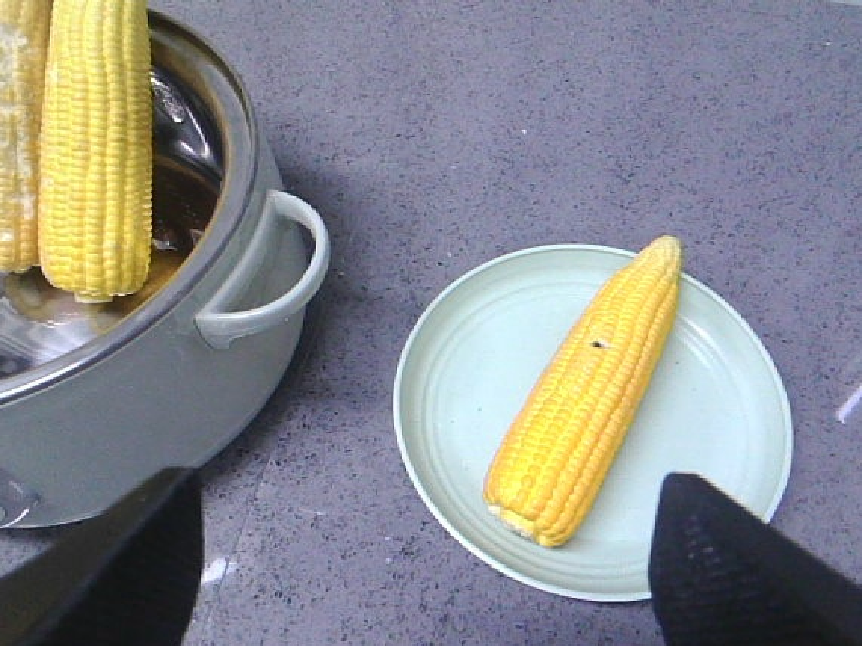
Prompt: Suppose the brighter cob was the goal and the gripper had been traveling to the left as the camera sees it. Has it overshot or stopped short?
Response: Overshot

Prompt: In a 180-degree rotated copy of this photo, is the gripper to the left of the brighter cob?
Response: No

